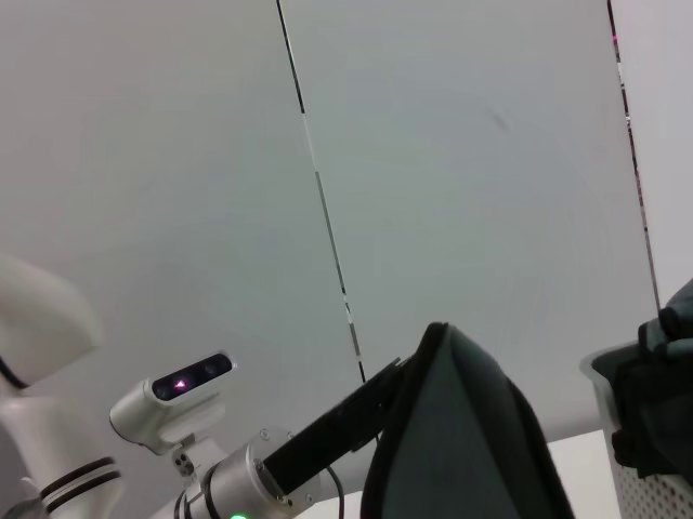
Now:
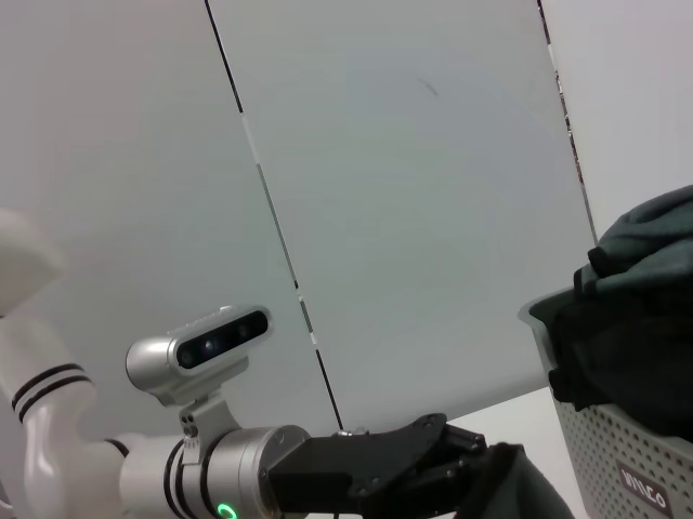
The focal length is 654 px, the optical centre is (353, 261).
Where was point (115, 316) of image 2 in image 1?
[170, 323]
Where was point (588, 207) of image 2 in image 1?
[650, 251]
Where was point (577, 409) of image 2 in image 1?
[640, 476]
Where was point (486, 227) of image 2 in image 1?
[543, 264]
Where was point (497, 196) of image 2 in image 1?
[557, 233]
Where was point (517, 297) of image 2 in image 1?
[569, 337]
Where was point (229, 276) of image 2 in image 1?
[282, 293]
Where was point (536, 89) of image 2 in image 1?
[606, 128]
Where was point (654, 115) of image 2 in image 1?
out of view
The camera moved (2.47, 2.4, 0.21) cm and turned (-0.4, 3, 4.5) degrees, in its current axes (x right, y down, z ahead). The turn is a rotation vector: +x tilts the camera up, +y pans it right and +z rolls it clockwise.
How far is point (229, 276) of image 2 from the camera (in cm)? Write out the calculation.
Match in image 1: (282, 293)
Lens distortion: small
Corrected for the turn = (282, 293) rotated by (0.4, -3, -4.5) degrees = (250, 295)
Parallax in x = 250 − 229 = 21 px
Pixels from centre = 250 − 353 = -103 px
Depth = (focal length × move right − pixels from centre × move ahead) ÷ parallax = (654 × 2.47 − (-103) × 0.21) ÷ 21 = (1615.38 − (-21.63)) ÷ 21 = 1637.01 ÷ 21 = 78.0 cm
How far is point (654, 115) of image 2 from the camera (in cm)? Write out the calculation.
Match in image 1: out of view, so can't triangulate
Estimated depth ≈ 69.2 cm
